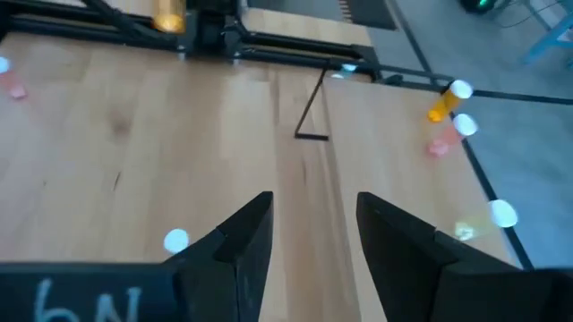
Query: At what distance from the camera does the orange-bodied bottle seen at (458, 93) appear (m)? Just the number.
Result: 0.365
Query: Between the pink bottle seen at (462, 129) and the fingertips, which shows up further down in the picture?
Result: The fingertips.
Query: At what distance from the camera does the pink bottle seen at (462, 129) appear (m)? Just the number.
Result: 0.328
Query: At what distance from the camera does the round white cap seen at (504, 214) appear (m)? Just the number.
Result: 0.271
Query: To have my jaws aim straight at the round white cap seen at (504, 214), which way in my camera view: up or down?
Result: down
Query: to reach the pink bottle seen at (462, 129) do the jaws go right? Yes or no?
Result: Yes.
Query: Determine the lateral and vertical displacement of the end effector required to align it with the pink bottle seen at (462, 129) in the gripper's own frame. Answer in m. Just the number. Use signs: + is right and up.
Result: [0.194, -0.028]
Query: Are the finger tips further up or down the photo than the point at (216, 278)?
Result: Up.
